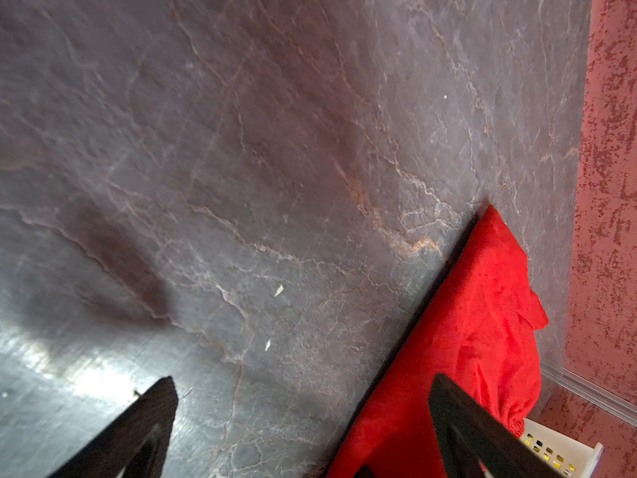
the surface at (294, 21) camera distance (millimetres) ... 106
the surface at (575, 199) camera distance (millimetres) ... 391
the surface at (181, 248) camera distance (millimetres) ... 103
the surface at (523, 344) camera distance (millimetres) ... 267
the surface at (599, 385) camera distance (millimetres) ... 708
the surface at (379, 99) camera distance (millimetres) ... 141
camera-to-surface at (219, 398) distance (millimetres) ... 132
